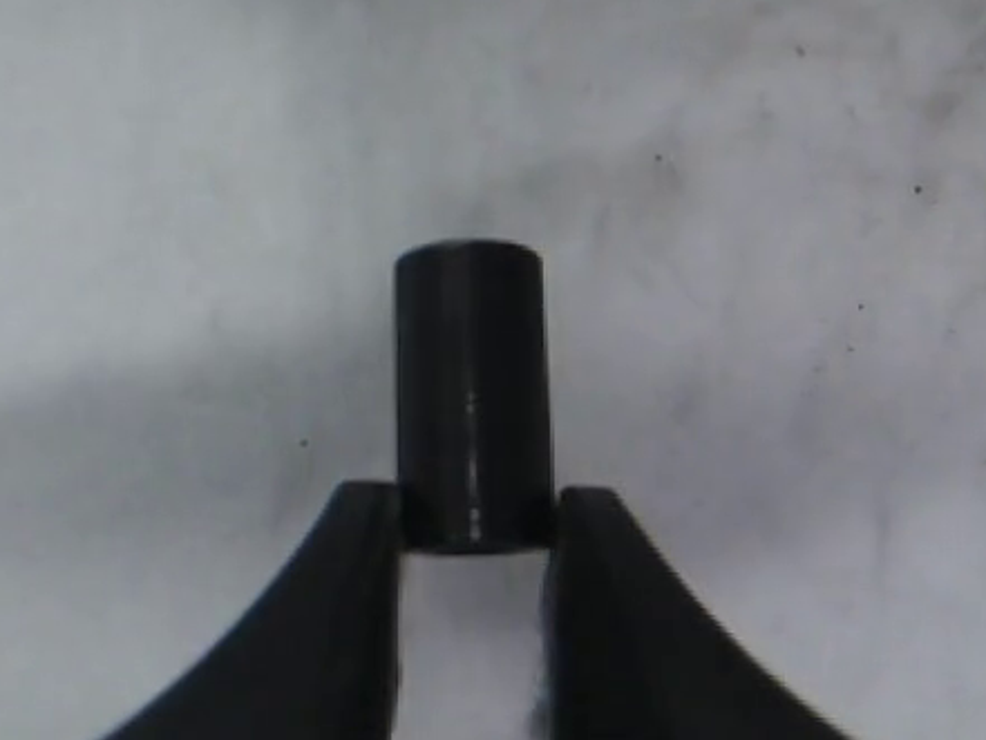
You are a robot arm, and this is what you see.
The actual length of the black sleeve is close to 33 millimetres.
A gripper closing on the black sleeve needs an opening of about 17 millimetres.
